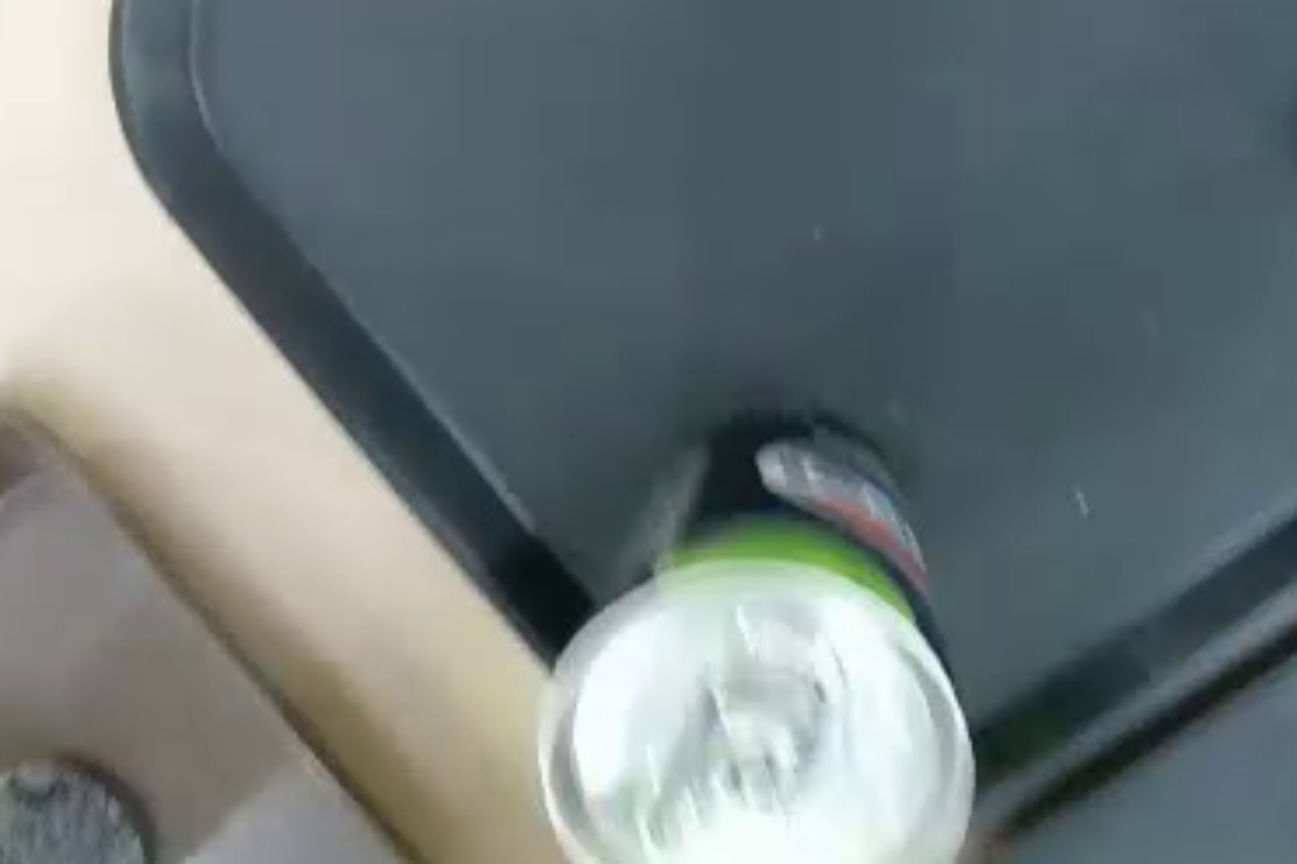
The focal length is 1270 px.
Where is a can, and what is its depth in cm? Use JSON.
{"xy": [749, 736], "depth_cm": 14.8}
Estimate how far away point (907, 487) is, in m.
0.253
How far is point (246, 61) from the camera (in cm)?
23.1
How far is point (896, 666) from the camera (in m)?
0.144
